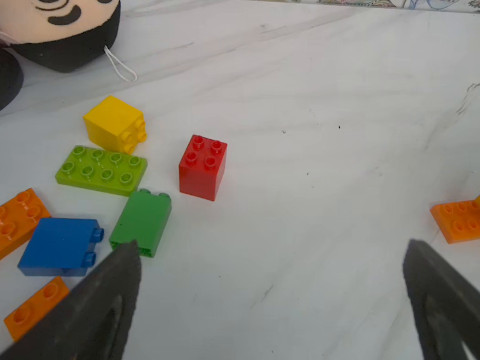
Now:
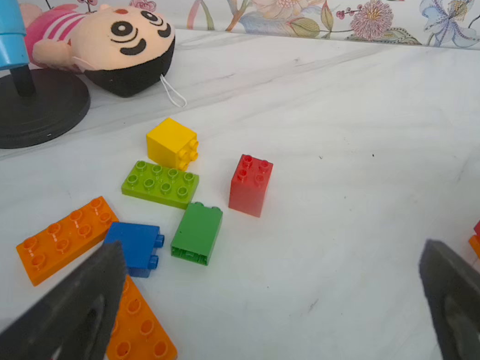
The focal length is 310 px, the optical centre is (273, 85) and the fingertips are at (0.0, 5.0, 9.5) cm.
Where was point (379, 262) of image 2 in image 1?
[340, 241]
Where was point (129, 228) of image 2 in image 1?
[61, 224]
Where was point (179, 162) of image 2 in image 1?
[123, 145]
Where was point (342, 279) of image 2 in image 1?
[300, 262]
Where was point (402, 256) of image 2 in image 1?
[363, 234]
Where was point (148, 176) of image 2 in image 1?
[86, 163]
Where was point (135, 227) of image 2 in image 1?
[68, 223]
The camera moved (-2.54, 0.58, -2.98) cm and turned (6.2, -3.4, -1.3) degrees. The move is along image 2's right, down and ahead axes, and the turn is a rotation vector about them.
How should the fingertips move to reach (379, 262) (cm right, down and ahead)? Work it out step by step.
In image 1: (340, 241)
Lens distortion: small
Corrected for the turn = (340, 241) rotated by (-6.2, 3.4, 1.3) degrees = (360, 290)
Shift in y = 290 - 262 = 28 px
Pixels from centre = 290 - 85 = 205 px
Depth = (focal length * move down - pixels from centre * move ahead) / shift = (310 * 0.58 - 205 * (-2.98)) / 28 = (179.8 - (-610.9)) / 28 = 790.7 / 28 = 28.2 cm
Right of the camera: about 9.7 cm
Down from the camera: about 15.1 cm
From the fingertips = (right, down, depth) - fingertips = (9.7, 15.1, 28.2) - (0.0, 5.0, 9.5) = (9.7, 10.1, 18.7) cm
Would closing now pinch that exact spot? no
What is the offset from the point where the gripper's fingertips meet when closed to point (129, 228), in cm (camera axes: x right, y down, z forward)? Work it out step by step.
In image 1: (61, 224)
Lens distortion: small
Corrected for the turn = (61, 224) rotated by (-6.2, 3.4, 1.3) degrees = (73, 255)
Shift in x = 73 - 129 = -56 px
Pixels from centre = 73 - 273 = -200 px
Depth = (focal length * move right - pixels from centre * move ahead) / shift = (310 * (-2.54) - (-200) * (-2.98)) / (-56) = (-787.4 - 596) / (-56) = -1383.4 / (-56) = 24.7 cm
Right of the camera: about -11.5 cm
Down from the camera: about 10.6 cm
From the fingertips = (right, down, depth) - fingertips = (-11.5, 10.6, 24.7) - (0.0, 5.0, 9.5) = (-11.5, 5.6, 15.2) cm
Would closing now pinch that exact spot? no
